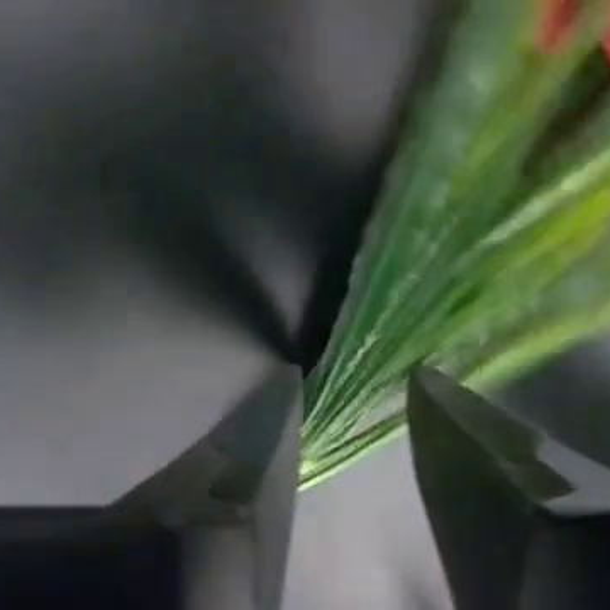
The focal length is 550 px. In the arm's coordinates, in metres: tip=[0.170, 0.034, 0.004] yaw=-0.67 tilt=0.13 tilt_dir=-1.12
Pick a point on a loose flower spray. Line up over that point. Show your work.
Loose flower spray: at (504, 255)
Spot straight below the gripper: (358, 371)
Error right in the picture ≈ 0.031 m
Error up in the picture ≈ 0.024 m
Picture right, in the arm's axes = (cos(yaw), sin(yaw)) = (cos(-0.67), sin(-0.67)) = (0.784, -0.621)
Picture up, in the arm's axes = (-sin(yaw), cos(yaw)) = (0.621, 0.784)
Move = error right × picture right + error up × picture up = 0.031 × (0.784, -0.621) + 0.024 × (0.621, 0.784) = (0.039, 0.000) m
Target = tip + move = (0.170, 0.034) + (0.039, 0.000) = (0.209, 0.034) m
Distance to move = √(0.039² + 0.000²) = 0.039 m
Lined up already (within 0.02 m)? 0.039 ≥ 0.02, so no
